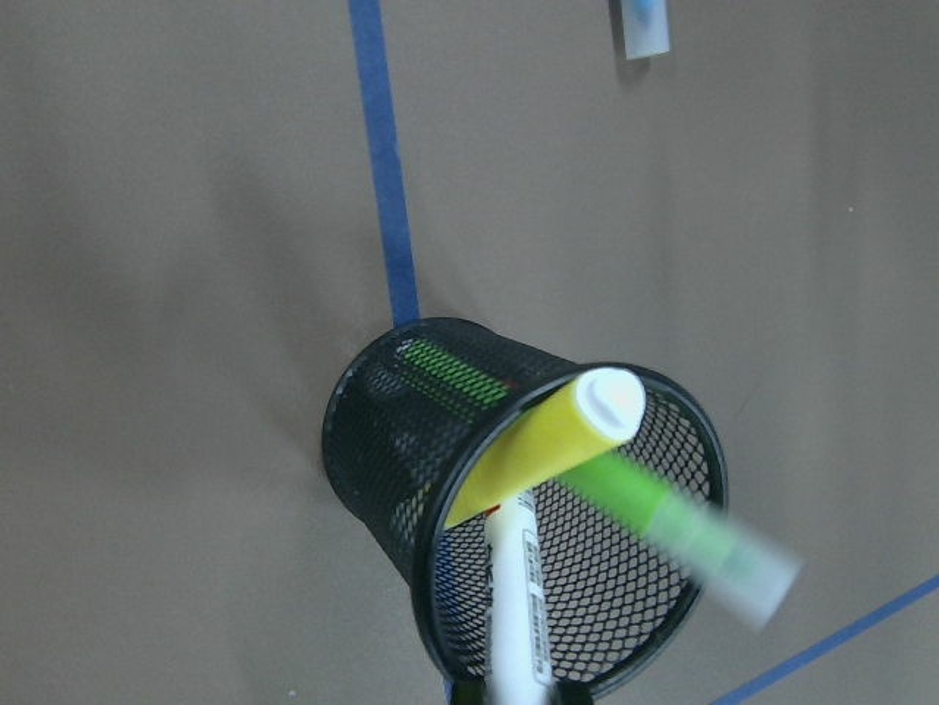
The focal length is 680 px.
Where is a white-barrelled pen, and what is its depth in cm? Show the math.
Pixel: (517, 619)
Edge pixels: (492, 599), (545, 599)
Size in the image = 545 - 492 = 53 px
Physical size ≈ 1.4 cm
Distance from the camera = focal length * physical size / size in the image = 680 * 1.4 / 53 = 18.0 cm
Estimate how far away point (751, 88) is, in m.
0.280
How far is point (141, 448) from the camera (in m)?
0.206
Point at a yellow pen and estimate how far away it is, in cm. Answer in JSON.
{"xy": [536, 448], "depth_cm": 16.0}
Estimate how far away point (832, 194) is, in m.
0.314
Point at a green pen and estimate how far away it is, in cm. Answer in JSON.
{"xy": [646, 507], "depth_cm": 17.0}
